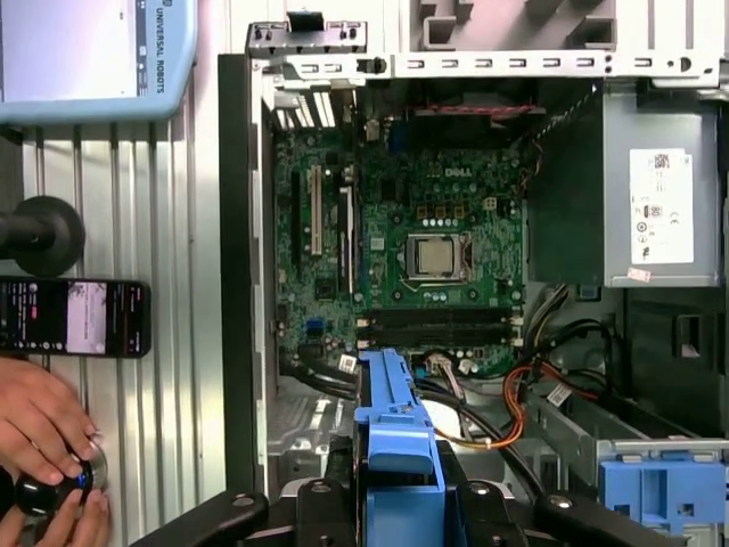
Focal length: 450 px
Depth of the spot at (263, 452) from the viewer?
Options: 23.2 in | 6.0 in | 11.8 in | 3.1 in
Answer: 11.8 in
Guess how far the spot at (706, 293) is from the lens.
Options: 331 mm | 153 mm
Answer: 331 mm
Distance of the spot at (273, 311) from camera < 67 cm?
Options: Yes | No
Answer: Yes
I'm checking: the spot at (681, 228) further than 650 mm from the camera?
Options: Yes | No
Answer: No
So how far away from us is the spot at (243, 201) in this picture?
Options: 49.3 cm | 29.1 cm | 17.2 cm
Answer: 29.1 cm
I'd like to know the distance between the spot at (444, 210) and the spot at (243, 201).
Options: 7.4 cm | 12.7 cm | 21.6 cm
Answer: 21.6 cm
